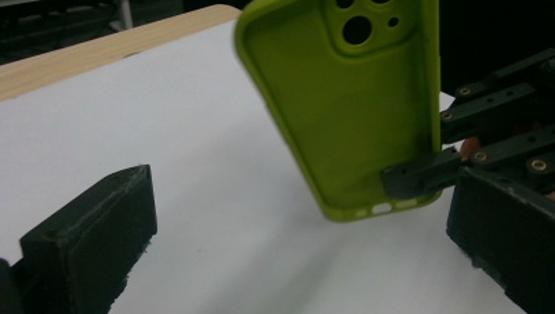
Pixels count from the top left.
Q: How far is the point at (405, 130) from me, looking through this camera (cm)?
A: ~15.8 centimeters.
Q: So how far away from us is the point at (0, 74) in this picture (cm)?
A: ~32.8 centimeters.
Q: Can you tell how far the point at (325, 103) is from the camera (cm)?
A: ~14.8 centimeters.
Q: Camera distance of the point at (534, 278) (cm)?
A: ~6.5 centimeters.
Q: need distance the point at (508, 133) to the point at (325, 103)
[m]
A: ~0.120 meters.
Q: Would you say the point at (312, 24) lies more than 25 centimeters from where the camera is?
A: No.
